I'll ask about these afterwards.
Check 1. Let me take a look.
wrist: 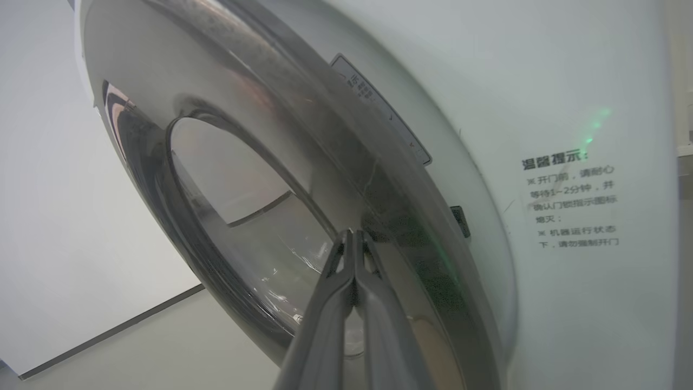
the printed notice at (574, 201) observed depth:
9 centimeters
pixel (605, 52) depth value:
7 centimeters
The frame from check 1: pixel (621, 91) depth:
7 centimeters
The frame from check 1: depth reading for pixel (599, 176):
8 centimeters
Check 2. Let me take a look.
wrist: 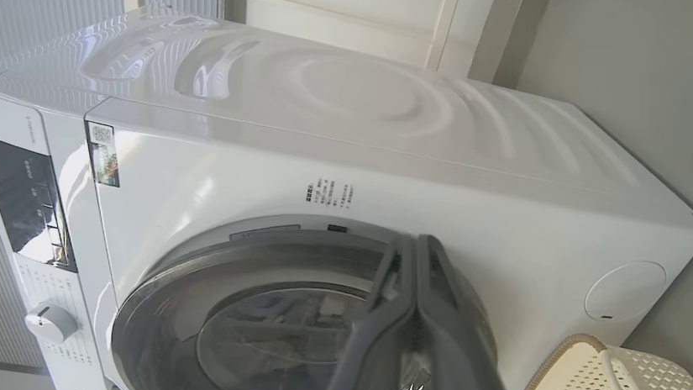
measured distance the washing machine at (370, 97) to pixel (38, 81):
34 centimeters
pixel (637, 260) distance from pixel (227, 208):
45 centimeters
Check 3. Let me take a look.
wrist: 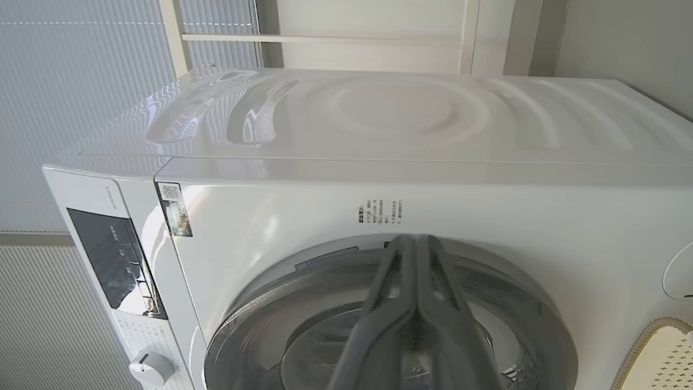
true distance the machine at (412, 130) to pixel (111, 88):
114 centimeters
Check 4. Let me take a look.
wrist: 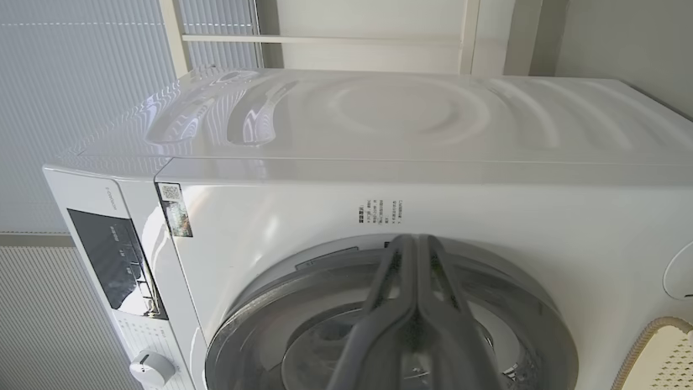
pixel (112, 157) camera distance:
47 centimeters
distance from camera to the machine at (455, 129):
49 centimeters
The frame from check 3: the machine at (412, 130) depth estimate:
49 centimeters
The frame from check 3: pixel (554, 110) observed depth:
54 centimeters
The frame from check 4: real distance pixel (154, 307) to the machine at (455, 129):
41 centimeters
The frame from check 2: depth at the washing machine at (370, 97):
53 centimeters
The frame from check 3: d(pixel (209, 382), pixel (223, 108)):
34 centimeters
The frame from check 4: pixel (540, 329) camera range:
41 centimeters
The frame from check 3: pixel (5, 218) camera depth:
158 centimeters
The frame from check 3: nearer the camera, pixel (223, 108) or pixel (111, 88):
Pixel (223, 108)
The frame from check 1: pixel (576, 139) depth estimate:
8 centimeters
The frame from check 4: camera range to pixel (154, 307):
51 centimeters
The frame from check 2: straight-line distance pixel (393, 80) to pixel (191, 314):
41 centimeters
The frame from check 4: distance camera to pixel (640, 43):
64 centimeters
